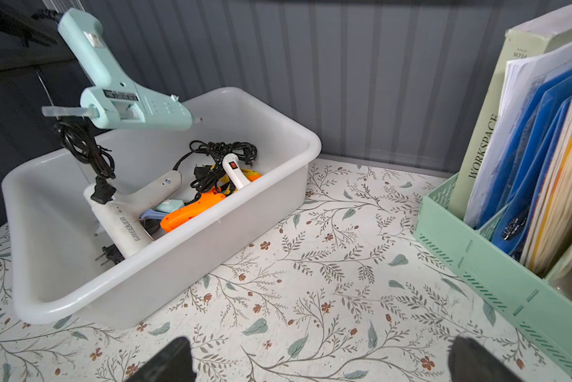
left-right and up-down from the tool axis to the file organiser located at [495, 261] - right by 206 mm, down by 127 mm
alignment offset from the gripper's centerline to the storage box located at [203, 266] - left by 183 mm, down by 174 mm
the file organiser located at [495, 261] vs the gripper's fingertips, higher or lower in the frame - higher
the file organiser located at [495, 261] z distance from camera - 333 mm
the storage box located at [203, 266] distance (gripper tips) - 355 mm
